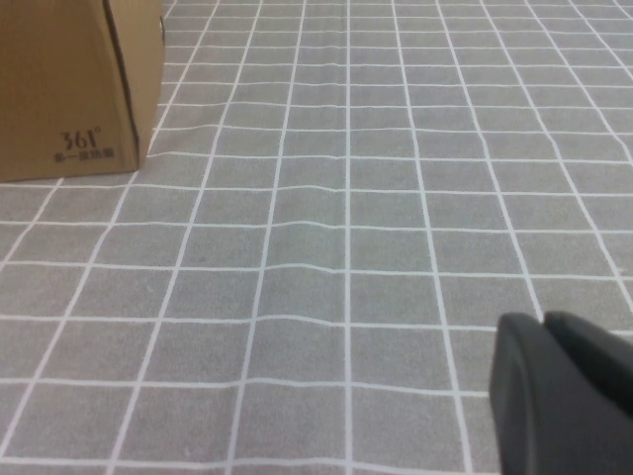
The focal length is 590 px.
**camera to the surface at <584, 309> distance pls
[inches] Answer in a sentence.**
The surface at <584, 309> sits 12.3 in from the camera.

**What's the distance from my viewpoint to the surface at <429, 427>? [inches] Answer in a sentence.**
The depth of the surface at <429, 427> is 10.2 in.

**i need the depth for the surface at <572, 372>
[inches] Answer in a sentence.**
From the look of it, the surface at <572, 372> is 3.3 in from the camera.

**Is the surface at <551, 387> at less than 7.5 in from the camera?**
yes

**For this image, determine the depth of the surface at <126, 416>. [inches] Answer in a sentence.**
From where the picture was taken, the surface at <126, 416> is about 10.5 in away.

